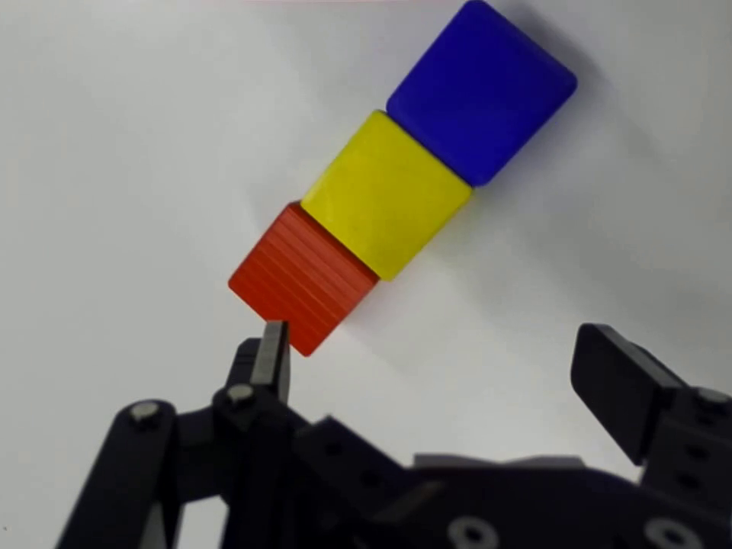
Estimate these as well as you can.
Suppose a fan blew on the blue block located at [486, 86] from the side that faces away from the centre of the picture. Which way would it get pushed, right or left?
left

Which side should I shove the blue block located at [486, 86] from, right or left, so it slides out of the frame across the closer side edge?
left

